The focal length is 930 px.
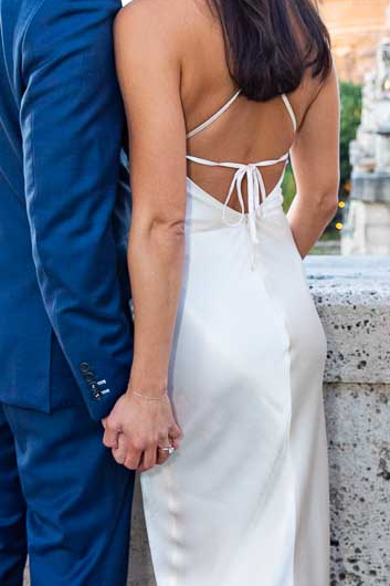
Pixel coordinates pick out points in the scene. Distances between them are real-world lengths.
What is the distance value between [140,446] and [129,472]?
0.17 metres

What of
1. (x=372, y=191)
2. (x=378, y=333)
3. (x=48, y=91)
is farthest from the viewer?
(x=372, y=191)

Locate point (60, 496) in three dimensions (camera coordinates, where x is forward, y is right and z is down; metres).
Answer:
(1.58, -0.23, 0.34)

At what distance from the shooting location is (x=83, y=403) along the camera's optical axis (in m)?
1.54

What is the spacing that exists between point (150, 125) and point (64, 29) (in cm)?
19

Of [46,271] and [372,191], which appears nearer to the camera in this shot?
[46,271]

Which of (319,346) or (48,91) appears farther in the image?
(319,346)

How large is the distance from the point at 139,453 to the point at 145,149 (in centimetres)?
49

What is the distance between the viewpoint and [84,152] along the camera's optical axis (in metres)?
1.36

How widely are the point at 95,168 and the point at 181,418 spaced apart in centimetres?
47

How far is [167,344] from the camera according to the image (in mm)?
1485

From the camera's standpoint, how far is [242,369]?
155 centimetres

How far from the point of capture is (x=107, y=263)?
4.68ft

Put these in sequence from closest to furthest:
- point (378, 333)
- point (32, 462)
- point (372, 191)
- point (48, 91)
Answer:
1. point (48, 91)
2. point (32, 462)
3. point (378, 333)
4. point (372, 191)

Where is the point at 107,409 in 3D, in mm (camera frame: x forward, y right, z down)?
(1487, -140, 186)

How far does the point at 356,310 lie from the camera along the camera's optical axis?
1889 mm

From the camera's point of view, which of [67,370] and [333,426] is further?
[333,426]

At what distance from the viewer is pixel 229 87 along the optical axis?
1.49 metres

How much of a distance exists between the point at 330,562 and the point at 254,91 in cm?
107

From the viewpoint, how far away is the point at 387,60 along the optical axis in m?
28.4

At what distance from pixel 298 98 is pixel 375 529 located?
0.95m

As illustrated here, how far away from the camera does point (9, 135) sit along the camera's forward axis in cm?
146

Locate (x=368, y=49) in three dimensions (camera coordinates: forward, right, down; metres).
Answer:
(65.38, 12.21, -17.18)
